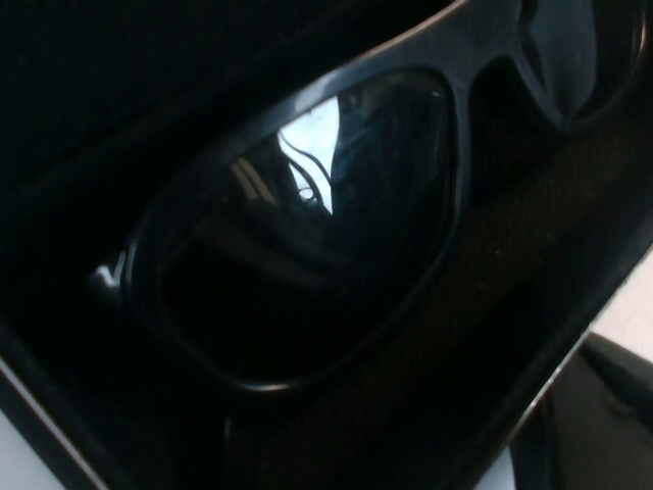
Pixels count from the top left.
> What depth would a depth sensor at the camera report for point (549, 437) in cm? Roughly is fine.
8 centimeters.
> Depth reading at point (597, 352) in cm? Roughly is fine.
10 centimeters.
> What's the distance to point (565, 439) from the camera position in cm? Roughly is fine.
8 centimeters.
